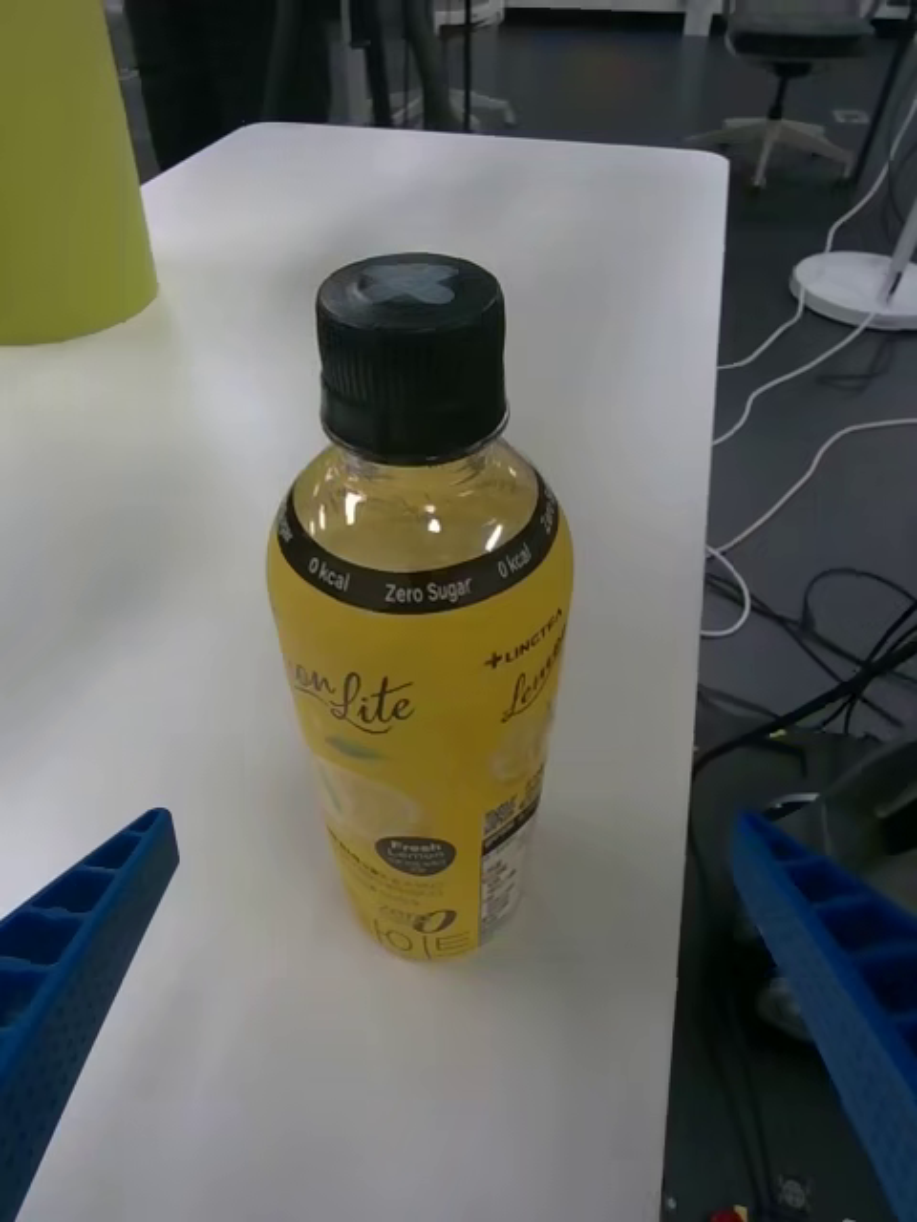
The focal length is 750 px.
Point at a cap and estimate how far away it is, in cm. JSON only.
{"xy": [409, 352], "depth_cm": 10.8}
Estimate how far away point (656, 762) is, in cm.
29.9
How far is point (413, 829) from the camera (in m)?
0.18
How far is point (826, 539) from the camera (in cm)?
151.1
